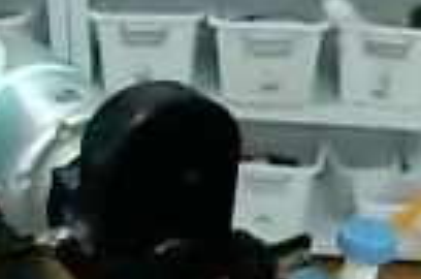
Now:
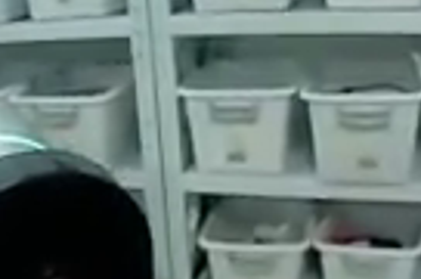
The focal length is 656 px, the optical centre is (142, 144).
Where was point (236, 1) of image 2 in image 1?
out of view
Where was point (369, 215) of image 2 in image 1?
[269, 134]
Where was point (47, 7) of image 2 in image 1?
out of view
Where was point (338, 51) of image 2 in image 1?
out of view
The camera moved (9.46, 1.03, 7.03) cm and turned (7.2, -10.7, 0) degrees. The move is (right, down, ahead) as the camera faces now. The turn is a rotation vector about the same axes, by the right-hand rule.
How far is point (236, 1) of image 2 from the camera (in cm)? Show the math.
Same point in image 1: out of view, so can't triangulate
Depth by eye ≈ 155.4 cm
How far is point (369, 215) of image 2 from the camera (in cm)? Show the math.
Same point in image 1: (269, 134)
Lens distortion: too large to triangulate
Depth by eye ≈ 184.8 cm
